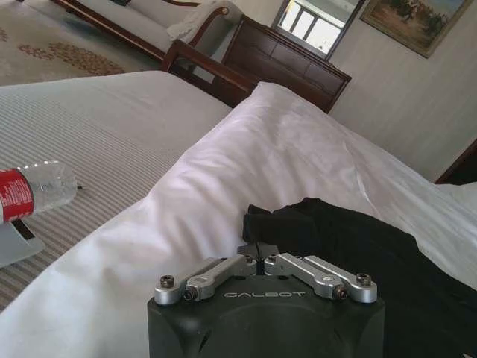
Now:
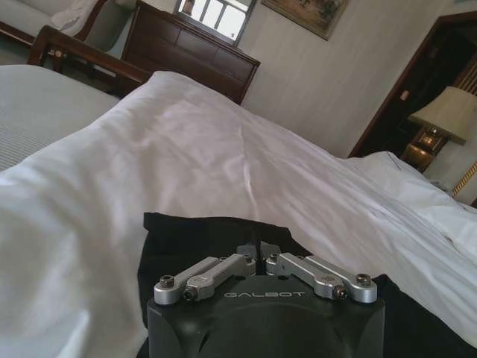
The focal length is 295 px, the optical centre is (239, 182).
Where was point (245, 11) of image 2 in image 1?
[341, 27]
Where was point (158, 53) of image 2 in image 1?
[253, 63]
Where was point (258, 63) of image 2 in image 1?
[350, 78]
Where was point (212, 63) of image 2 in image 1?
[302, 75]
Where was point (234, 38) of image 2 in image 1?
[325, 52]
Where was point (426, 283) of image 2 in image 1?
out of view
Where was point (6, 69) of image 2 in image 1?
[149, 75]
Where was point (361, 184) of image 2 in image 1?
[462, 212]
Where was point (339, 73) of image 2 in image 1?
[436, 93]
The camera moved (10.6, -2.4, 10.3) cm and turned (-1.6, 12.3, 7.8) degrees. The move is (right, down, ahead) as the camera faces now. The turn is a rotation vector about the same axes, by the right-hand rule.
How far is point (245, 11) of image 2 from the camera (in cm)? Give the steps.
In image 1: (341, 27)
Lens distortion: small
Without the rotation = (341, 27) rotated by (1.6, -12.3, -7.8) degrees = (254, 15)
Parallax in x = 254 − 245 = 9 px, too small to triangulate
Estimated depth ≈ 289.5 cm
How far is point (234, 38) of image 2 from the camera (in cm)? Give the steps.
In image 1: (325, 52)
Lens distortion: small
Without the rotation = (325, 52) rotated by (1.6, -12.3, -7.8) degrees = (242, 40)
Parallax in x = 242 − 234 = 8 px, too small to triangulate
Estimated depth ≈ 298.5 cm
